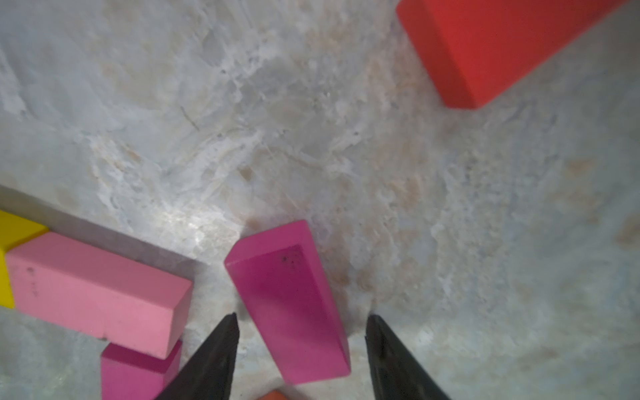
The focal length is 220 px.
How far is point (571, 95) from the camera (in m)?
0.067
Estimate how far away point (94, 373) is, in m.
0.125
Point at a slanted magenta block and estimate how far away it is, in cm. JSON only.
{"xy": [287, 305], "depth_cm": 8.0}
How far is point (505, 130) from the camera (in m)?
0.071
